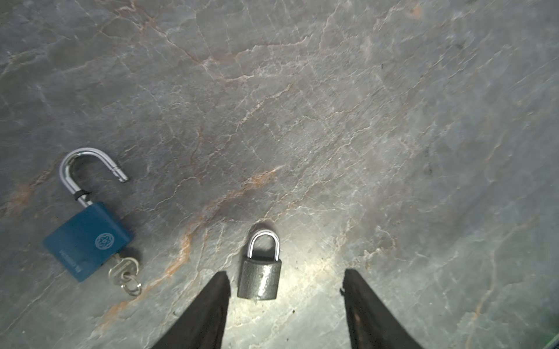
1. One person says the dark padlock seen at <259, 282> is left of the key seen at <123, 273> in the camera view; another says right. Which word did the mistaken person use: left or right?
left
2. If this photo were rotated 180 degrees, which side of the dark padlock would the key seen at <123, 273> be on: left or right?
right
